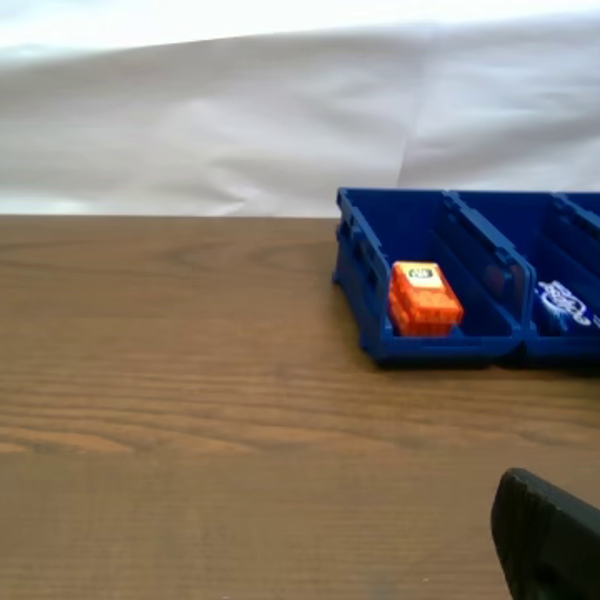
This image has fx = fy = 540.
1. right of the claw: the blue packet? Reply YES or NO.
YES.
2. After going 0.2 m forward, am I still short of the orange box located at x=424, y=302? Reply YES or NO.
YES.
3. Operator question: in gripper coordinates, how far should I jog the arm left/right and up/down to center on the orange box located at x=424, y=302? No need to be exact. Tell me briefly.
Shift 0.13 m right and 0.10 m down.
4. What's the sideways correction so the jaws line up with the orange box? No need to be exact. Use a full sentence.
Relative to the jaws, the side-to-side position of the orange box is 0.13 m right.
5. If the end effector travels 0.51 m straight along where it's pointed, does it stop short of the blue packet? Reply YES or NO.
NO.
